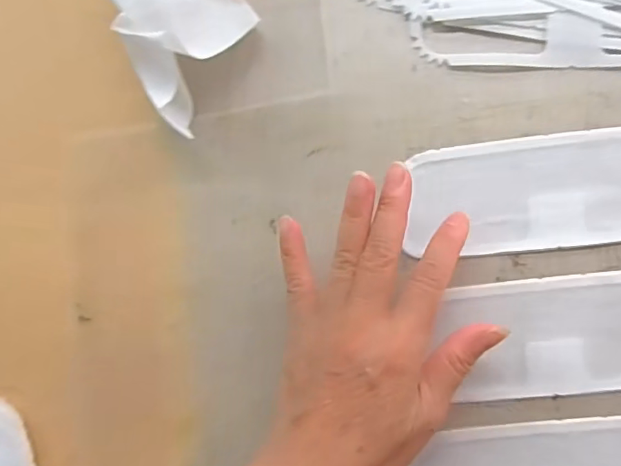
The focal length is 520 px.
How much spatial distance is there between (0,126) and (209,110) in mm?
178

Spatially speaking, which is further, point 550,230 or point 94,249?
point 94,249

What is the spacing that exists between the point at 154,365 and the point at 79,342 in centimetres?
5.0

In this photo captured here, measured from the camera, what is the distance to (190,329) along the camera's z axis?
0.337m

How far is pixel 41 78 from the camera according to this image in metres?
0.450

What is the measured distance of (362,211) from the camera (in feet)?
0.901

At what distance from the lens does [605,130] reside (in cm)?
29.2

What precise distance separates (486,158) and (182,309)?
21.0 centimetres

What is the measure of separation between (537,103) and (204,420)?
280 millimetres

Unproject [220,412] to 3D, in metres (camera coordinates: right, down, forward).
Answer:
(-0.052, 0.110, 0.323)

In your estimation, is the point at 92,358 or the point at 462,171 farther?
the point at 92,358

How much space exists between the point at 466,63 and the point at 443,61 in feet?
0.047

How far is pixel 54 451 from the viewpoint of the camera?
33.9 centimetres

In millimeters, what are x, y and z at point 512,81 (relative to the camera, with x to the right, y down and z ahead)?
(124, -92, 310)

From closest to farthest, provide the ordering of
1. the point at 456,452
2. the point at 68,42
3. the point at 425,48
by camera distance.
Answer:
the point at 456,452, the point at 425,48, the point at 68,42

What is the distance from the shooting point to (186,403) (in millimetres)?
328

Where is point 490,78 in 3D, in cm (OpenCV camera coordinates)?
(11.1, -9.4, 31.3)

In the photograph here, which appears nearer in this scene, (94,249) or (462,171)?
(462,171)

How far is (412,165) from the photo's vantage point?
315 millimetres

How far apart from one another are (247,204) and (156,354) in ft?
0.356

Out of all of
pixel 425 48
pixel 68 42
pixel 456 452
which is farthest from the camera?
pixel 68 42

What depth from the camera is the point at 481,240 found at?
0.984ft

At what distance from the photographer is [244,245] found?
33.9 centimetres
